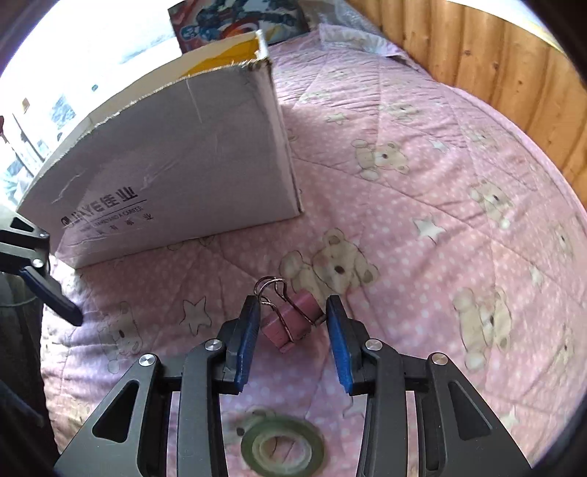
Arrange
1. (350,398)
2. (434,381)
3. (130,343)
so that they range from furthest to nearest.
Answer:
(130,343), (350,398), (434,381)

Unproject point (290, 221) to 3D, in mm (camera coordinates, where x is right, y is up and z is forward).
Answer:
(0, 17, 172)

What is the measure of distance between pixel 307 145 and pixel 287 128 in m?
0.047

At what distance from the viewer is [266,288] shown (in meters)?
0.138

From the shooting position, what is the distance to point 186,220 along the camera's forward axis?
15.6 cm

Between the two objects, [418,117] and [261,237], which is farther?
[418,117]

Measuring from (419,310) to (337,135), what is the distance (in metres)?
0.193

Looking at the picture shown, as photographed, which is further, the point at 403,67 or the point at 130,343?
the point at 403,67

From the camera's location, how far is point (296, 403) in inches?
4.15

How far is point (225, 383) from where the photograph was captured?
0.214 ft

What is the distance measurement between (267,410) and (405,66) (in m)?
0.626

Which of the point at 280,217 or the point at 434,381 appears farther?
the point at 280,217

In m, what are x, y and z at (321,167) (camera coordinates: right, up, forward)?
(0.028, 0.069, 0.199)

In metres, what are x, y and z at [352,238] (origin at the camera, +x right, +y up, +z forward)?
(0.044, 0.004, 0.156)

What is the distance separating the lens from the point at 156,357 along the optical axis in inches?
2.57

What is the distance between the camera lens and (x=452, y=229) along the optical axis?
5.72 inches

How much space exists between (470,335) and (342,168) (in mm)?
173

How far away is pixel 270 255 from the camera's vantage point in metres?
0.159

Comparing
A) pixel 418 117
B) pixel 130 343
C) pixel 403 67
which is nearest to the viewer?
pixel 130 343

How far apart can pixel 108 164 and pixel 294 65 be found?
0.490 meters

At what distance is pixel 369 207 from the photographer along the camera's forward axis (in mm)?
168

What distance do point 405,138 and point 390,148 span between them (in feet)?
0.104

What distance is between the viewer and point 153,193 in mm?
126
